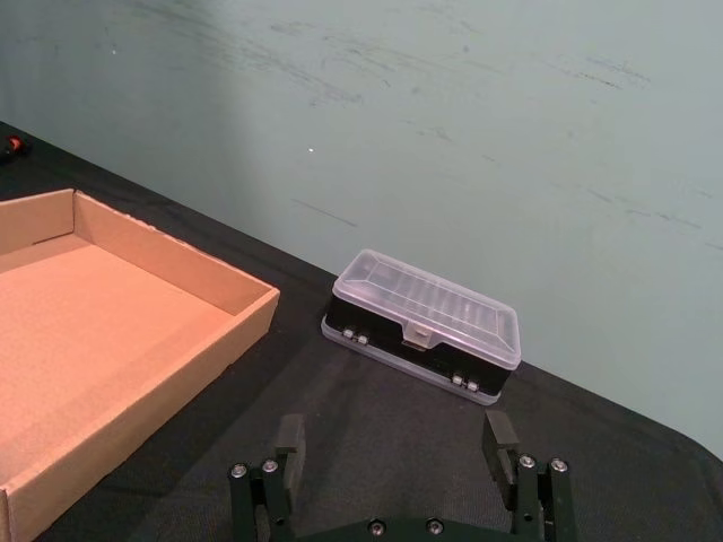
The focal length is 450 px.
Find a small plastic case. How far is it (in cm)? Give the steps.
Location: (424, 322)
Opposite edges: (332, 286), (517, 365)
Span in the image = sqrt((517 - 332)^2 + (365 - 286)^2) = 201 px
True span ≈ 15.3 cm
Depth = focal length * true span / span in the image = 450 * 15.3 / 201 = 34.3 cm
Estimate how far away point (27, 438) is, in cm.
21.9
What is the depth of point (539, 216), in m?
0.630
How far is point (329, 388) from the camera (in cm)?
31.9
